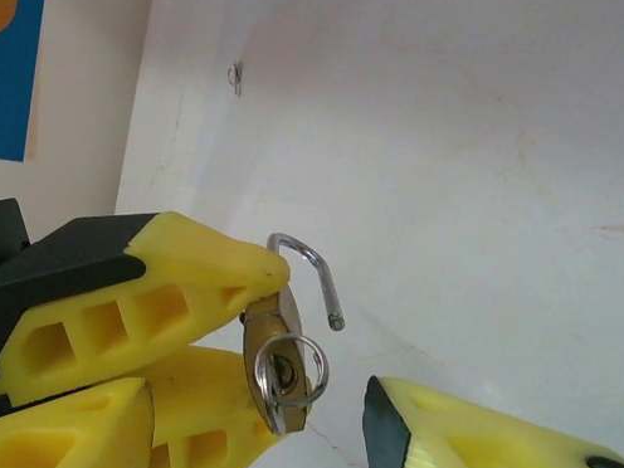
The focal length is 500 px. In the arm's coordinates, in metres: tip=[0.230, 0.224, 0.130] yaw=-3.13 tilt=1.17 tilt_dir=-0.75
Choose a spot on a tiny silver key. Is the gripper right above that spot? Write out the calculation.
Tiny silver key: at (278, 404)
Spot straight below the gripper: (593, 377)
Error right in the image: about -0.012 m
Error up in the image: about -0.003 m
Image right, in the arm's axes = (cos(yaw), sin(yaw)) = (cos(-3.13), sin(-3.13)) = (-1.000, -0.012)
Image up, in the arm's axes = (-sin(yaw), cos(yaw)) = (0.012, -1.000)
Move = error right * image right + error up * image up = -0.012 * (-1.000, -0.012) + (-0.003) * (0.012, -1.000) = (0.012, 0.003) m
New position = tip + move = (0.230, 0.224) + (0.012, 0.003) = (0.242, 0.227) m
Length of the move = sqrt(0.012^2 + 0.003^2) = 0.012 m
Lined up (within 0.02 m)? 0.012 < 0.02, so yes
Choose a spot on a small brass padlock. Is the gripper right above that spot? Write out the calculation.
Small brass padlock: at (268, 345)
Spot straight below the gripper: (593, 377)
Error right in the image: about -0.010 m
Error up in the image: about 0.010 m
Image right, in the arm's axes = (cos(yaw), sin(yaw)) = (cos(-3.13), sin(-3.13)) = (-1.000, -0.012)
Image up, in the arm's axes = (-sin(yaw), cos(yaw)) = (0.012, -1.000)
Move = error right * image right + error up * image up = -0.010 * (-1.000, -0.012) + 0.010 * (0.012, -1.000) = (0.010, -0.010) m
New position = tip + move = (0.230, 0.224) + (0.010, -0.010) = (0.240, 0.214) m
Length of the move = sqrt(0.010^2 + (-0.010)^2) = 0.014 m
Lined up (within 0.02 m)? 0.014 < 0.02, so yes
